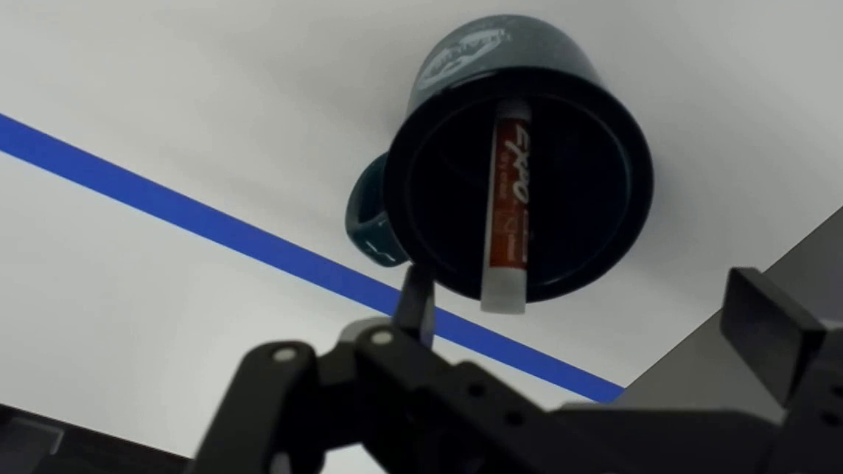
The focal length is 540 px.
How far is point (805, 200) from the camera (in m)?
0.311
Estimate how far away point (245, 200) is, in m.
0.310
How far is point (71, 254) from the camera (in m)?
0.332
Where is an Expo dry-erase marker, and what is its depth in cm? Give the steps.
Position in the image: (506, 200)
Edge pixels: (487, 207), (527, 209)
Span in pixels = sqrt((527 - 487)^2 + (209 - 207)^2) = 40 px
Real span: about 1.6 cm
Distance = focal length * real span / span in pixels = 540 * 1.6 / 40 = 21.6 cm
